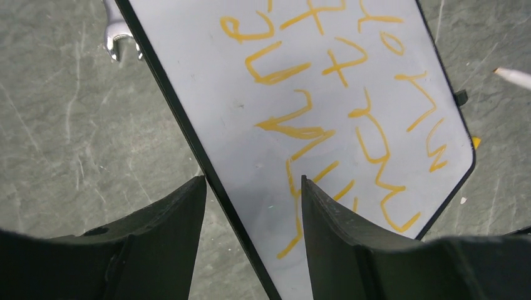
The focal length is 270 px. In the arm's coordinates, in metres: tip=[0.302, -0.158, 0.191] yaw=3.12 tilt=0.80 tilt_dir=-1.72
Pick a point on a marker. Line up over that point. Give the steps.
Marker: at (516, 77)
Spot straight below the gripper: (251, 178)
Offset right in the image ≈ 0.358 m
Offset up in the image ≈ 0.096 m
Image right, in the arm's axes = (cos(yaw), sin(yaw)) = (cos(3.12), sin(3.12)) = (-1.000, 0.022)
Image up, in the arm's axes = (-sin(yaw), cos(yaw)) = (-0.022, -1.000)
Move = offset right × image right + offset up × image up = 0.358 × (-1.000, 0.022) + 0.096 × (-0.022, -1.000) = (-0.360, -0.088) m
New position = tip + move = (0.302, -0.158) + (-0.360, -0.088) = (-0.058, -0.246) m
Distance to move = √((-0.360)² + (-0.088)²) = 0.371 m
Lined up before the move (within 0.02 m)? 0.371 ≥ 0.02, so no
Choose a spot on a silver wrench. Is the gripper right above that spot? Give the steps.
Silver wrench: at (116, 29)
Spot straight below the gripper: (251, 178)
Offset right in the image ≈ -0.134 m
Offset up in the image ≈ 0.133 m
Image right, in the arm's axes = (cos(yaw), sin(yaw)) = (cos(3.12), sin(3.12)) = (-1.000, 0.022)
Image up, in the arm's axes = (-sin(yaw), cos(yaw)) = (-0.022, -1.000)
Move = offset right × image right + offset up × image up = -0.134 × (-1.000, 0.022) + 0.133 × (-0.022, -1.000) = (0.131, -0.136) m
New position = tip + move = (0.302, -0.158) + (0.131, -0.136) = (0.433, -0.294) m
Distance to move = √(0.131² + (-0.136)²) = 0.189 m
Lined up (within 0.02 m)? 0.189 ≥ 0.02, so no
